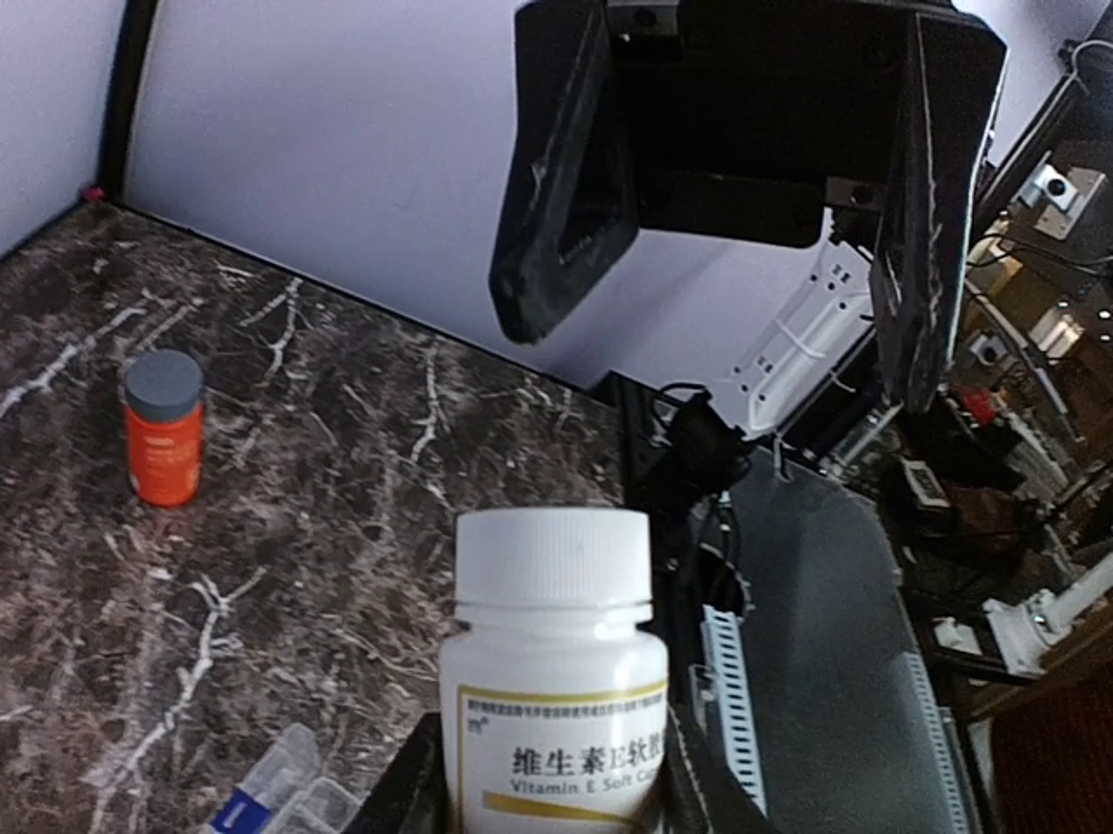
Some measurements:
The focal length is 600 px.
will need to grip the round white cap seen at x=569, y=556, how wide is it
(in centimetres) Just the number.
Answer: 1.4
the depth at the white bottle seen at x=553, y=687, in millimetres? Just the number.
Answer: 71
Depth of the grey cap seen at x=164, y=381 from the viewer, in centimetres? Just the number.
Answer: 31.8
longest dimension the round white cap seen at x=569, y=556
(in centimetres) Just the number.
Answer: 2.9
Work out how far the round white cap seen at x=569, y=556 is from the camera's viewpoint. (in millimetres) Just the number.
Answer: 80
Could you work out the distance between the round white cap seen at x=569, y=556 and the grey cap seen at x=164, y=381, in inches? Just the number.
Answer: 13.4
